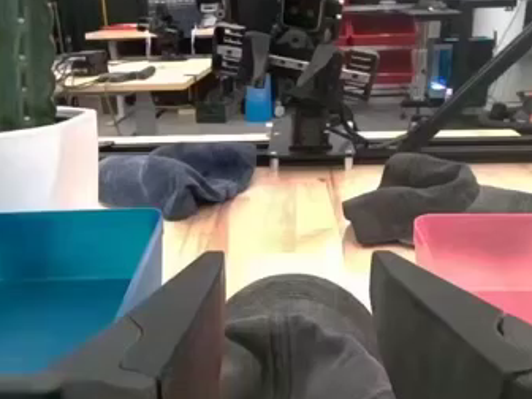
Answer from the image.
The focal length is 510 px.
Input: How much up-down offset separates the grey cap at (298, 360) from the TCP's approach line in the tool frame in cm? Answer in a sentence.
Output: To line the gripper up with the grey cap at (298, 360) in its own frame, it must move 14.1 centimeters down.
